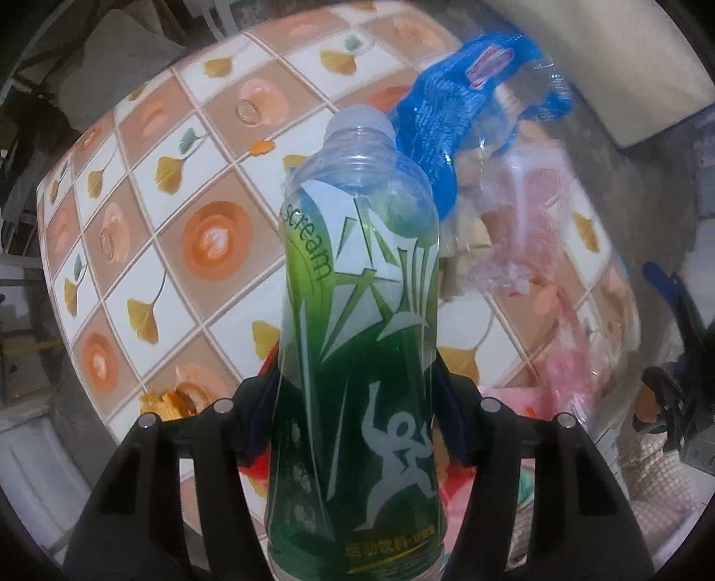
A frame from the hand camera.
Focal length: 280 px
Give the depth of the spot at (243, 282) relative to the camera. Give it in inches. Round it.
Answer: 8in
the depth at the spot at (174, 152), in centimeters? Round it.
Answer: 20cm
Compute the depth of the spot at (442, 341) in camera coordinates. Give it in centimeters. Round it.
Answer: 21cm
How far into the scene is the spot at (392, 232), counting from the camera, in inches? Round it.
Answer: 4in
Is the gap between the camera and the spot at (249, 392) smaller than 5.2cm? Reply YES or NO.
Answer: NO
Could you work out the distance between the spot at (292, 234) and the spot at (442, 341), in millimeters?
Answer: 157mm
